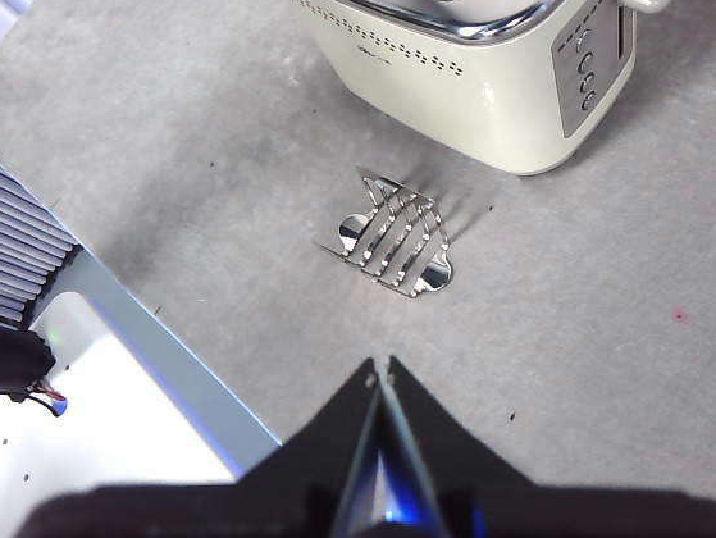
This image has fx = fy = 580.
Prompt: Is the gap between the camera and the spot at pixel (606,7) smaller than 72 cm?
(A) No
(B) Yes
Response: B

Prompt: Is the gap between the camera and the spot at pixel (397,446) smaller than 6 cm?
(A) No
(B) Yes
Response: A

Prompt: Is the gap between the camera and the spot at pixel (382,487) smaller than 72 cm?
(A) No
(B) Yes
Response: B

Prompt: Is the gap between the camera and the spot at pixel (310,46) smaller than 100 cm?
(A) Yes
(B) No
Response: A

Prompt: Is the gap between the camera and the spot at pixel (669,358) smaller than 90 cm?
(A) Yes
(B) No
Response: A

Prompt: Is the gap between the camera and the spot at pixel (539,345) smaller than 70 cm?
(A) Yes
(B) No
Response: A

